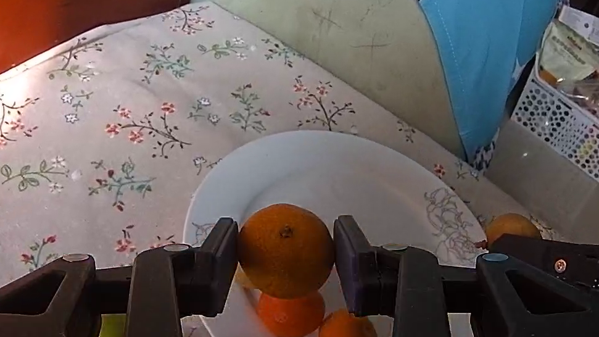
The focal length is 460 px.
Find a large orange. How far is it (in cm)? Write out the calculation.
Position in the image: (283, 243)
Opposite edges: (285, 203), (285, 298)
Span in the image = 298 − 203 = 95 px
Physical span ≈ 3.0 cm
Distance = focal length × physical span ÷ span in the image = 460 × 3.0 ÷ 95 = 14.5 cm
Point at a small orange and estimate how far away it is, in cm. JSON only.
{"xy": [293, 318], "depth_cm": 21.0}
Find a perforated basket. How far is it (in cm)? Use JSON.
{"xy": [543, 109], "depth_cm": 110.3}
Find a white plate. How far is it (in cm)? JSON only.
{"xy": [324, 173], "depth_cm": 31.6}
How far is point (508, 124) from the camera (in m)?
1.19
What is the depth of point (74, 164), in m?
0.27
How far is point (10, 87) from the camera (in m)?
0.29
